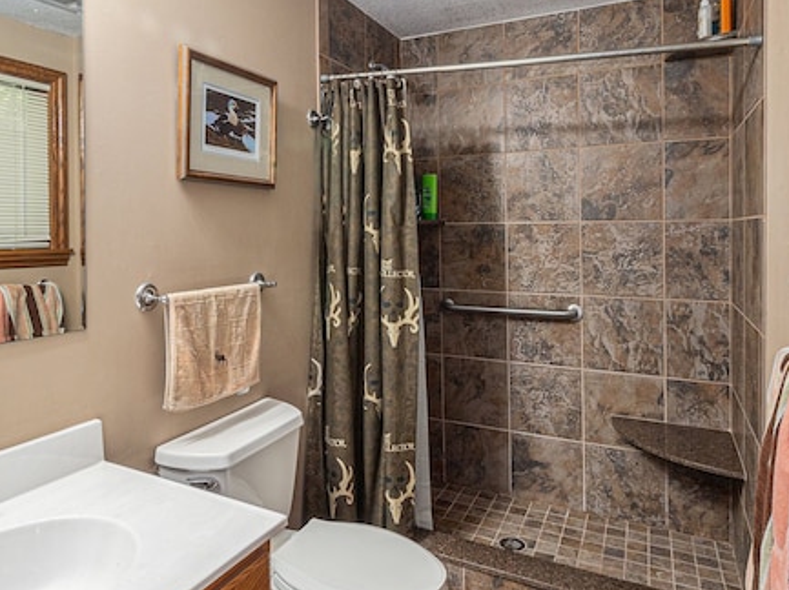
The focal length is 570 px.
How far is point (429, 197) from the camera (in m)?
2.590
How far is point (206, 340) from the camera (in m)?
1.600
